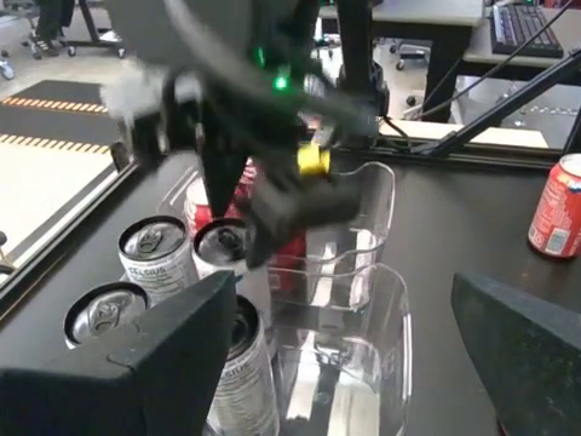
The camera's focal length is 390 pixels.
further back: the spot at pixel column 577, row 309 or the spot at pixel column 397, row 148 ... the spot at pixel column 397, row 148
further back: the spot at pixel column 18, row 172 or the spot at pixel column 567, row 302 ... the spot at pixel column 18, row 172
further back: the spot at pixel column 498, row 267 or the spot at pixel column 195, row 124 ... the spot at pixel column 498, row 267
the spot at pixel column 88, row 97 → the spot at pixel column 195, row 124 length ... 383 cm
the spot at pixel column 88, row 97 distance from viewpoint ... 350 cm
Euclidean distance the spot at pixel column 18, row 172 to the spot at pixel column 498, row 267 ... 288 cm
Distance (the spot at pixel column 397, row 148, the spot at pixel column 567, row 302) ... 38 cm
